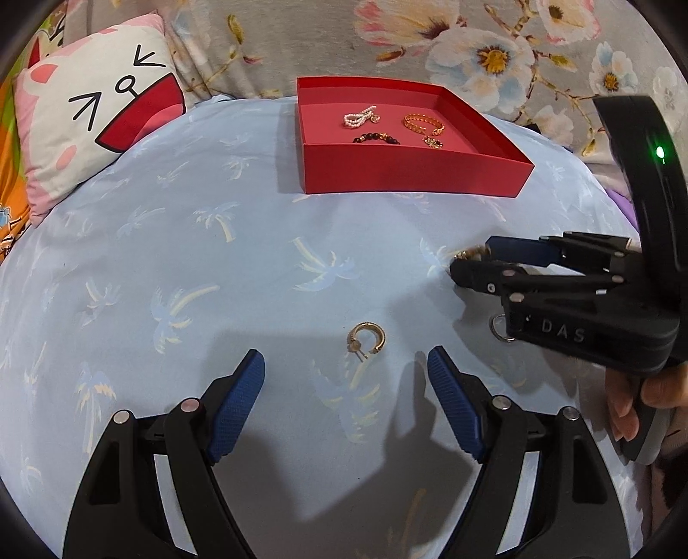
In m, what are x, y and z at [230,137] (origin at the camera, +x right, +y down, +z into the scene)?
(-0.151, -0.189, 0.294)

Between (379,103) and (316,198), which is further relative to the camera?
(379,103)

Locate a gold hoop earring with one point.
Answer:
[367, 340]

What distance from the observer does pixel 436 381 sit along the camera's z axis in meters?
0.103

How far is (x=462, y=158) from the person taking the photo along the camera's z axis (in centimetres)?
20.2

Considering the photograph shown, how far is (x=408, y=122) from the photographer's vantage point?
308 mm

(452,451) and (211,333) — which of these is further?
(211,333)

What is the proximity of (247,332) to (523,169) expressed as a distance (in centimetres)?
29.2

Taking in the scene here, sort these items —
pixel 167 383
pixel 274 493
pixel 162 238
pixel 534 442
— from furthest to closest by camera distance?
pixel 162 238, pixel 167 383, pixel 274 493, pixel 534 442

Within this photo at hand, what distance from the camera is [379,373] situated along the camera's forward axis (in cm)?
12.3

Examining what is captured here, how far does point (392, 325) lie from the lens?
14.1cm

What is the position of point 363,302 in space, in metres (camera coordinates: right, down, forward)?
(0.011, 0.013, 0.149)

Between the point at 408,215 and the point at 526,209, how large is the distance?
0.520 ft

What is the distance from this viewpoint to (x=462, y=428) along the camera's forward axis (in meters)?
0.072

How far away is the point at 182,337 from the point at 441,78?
1.832 ft

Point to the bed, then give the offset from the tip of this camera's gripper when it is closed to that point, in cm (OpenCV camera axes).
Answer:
(215, 258), offset (-8.6, -4.9, 3.1)

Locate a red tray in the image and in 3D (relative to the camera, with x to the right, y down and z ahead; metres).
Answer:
(409, 176), at (0.057, -0.089, 0.215)

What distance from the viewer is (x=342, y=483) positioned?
88 millimetres

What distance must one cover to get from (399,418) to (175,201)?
0.246 meters

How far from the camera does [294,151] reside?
0.266 m
